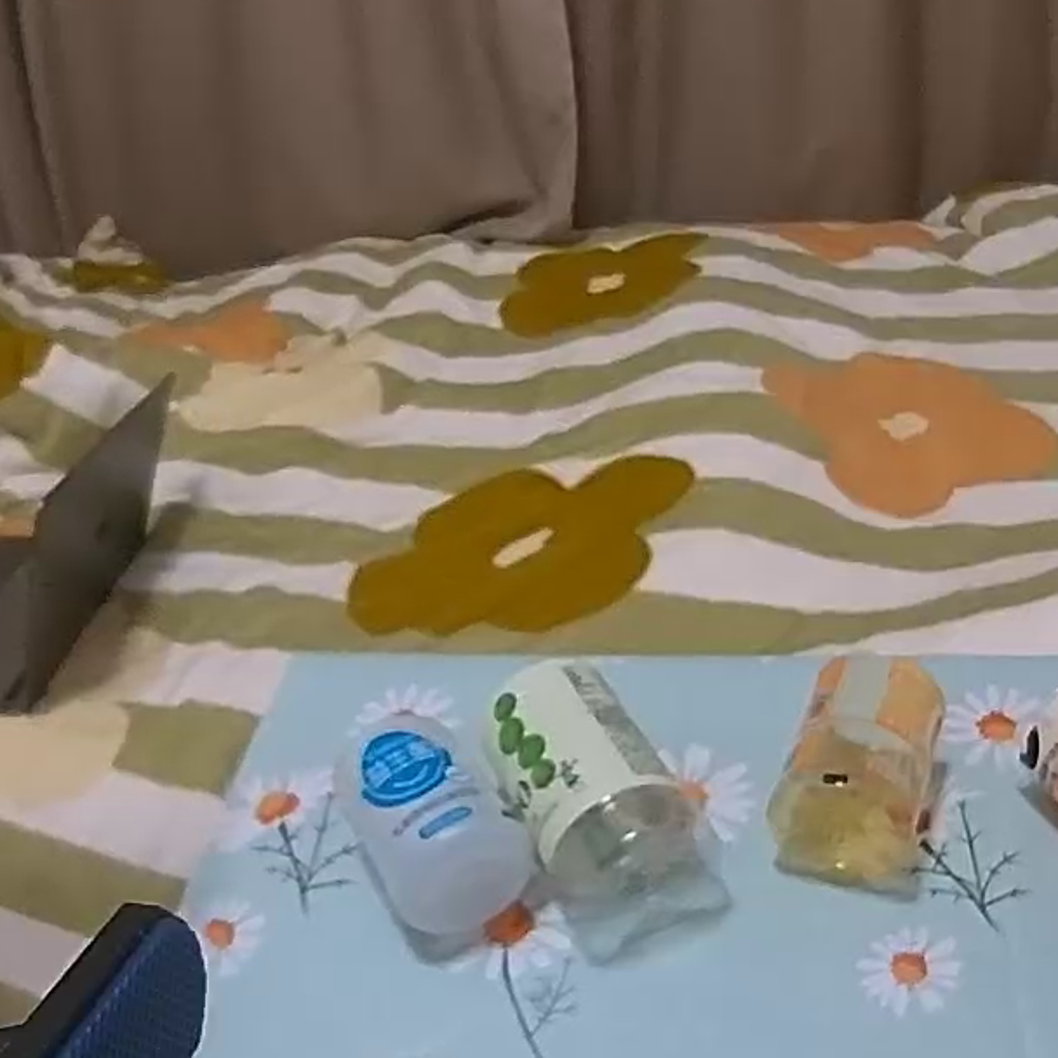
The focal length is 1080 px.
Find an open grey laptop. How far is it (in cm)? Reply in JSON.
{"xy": [44, 575], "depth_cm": 74.2}
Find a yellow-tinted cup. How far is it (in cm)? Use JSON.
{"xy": [853, 775], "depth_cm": 39.5}
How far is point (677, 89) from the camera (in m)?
1.455
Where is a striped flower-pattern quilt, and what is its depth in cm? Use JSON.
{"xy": [670, 453], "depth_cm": 96.1}
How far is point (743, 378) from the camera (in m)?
1.044
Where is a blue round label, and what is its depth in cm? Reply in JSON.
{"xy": [406, 768], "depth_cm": 40.3}
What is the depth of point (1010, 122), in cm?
151.7
